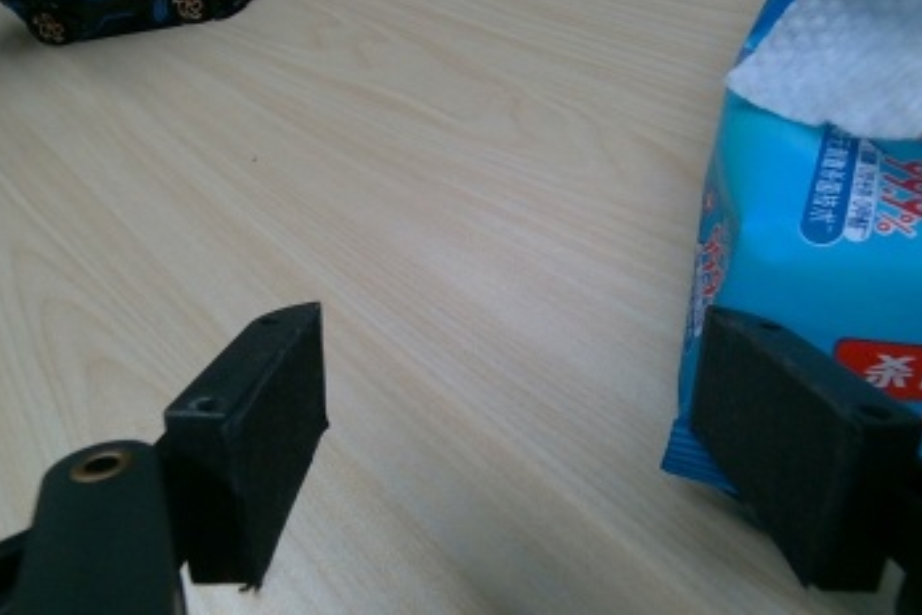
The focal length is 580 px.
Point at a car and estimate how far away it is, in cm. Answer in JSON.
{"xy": [72, 11], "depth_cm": 33.9}
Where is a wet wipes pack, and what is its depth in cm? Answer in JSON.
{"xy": [857, 234], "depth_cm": 9.3}
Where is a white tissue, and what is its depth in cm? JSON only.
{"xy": [883, 56], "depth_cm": 11.0}
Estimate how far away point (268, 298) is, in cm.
19.1
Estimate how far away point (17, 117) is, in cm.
30.3
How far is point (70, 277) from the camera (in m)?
0.214
